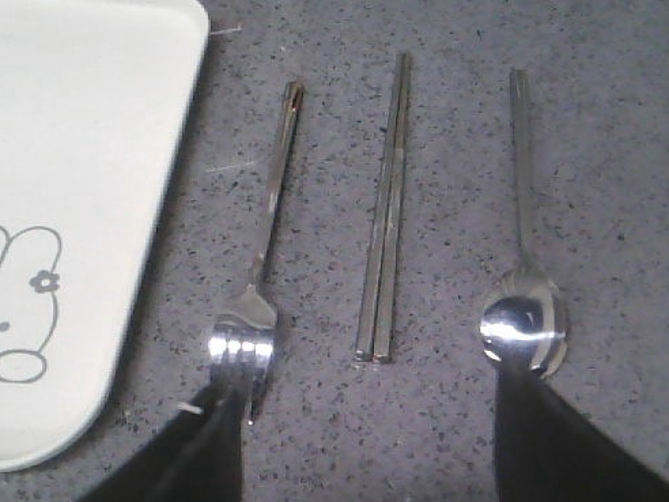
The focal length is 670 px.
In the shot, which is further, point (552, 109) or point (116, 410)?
point (552, 109)

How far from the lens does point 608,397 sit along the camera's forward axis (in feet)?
0.869

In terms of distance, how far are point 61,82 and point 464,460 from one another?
0.266 meters

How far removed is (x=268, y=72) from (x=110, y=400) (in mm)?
189

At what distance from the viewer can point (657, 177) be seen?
1.082 ft

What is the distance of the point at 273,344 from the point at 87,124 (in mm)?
150

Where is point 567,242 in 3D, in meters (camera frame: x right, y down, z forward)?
(0.107, -0.004, 0.305)

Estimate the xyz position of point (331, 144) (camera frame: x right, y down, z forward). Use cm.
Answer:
(-0.2, -5.3, 33.2)

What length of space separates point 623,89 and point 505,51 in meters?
0.068

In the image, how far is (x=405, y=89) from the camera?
0.356m

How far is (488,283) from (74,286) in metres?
0.175

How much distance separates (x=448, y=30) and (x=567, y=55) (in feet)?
0.227

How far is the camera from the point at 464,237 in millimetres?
305

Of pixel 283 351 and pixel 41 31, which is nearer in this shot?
pixel 283 351

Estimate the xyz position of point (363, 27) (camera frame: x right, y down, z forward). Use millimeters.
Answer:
(17, -128, 383)

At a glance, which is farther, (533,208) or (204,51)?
(204,51)

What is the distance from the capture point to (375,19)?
387mm

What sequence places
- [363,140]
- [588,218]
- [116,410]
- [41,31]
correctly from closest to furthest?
[116,410], [588,218], [363,140], [41,31]

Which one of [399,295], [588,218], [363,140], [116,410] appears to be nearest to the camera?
[116,410]

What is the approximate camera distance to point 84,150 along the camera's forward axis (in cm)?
32.2

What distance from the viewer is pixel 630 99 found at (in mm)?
359

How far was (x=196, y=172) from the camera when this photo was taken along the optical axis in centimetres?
32.0

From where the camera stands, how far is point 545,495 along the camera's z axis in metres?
0.090
